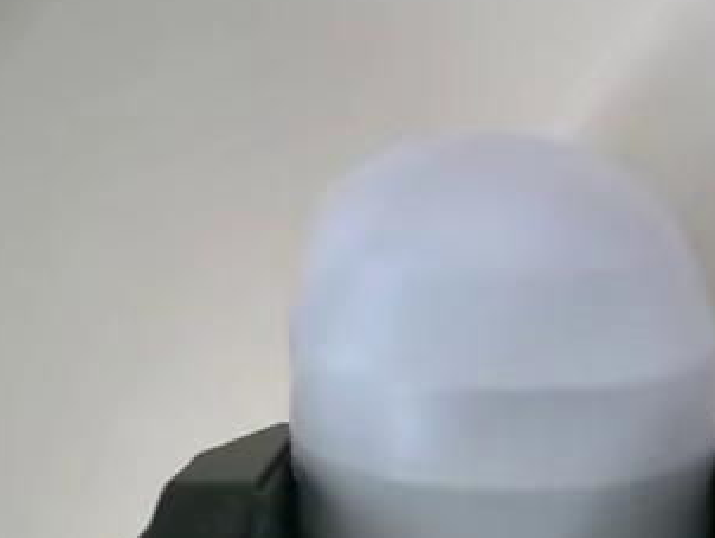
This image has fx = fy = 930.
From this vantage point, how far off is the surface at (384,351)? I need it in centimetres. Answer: About 7.8 cm.
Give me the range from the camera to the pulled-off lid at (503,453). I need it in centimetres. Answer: About 7.4 cm.
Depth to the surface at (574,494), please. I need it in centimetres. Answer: About 7.5 cm.
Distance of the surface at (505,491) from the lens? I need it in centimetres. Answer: About 7.4 cm.
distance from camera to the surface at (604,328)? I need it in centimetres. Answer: About 7.7 cm.
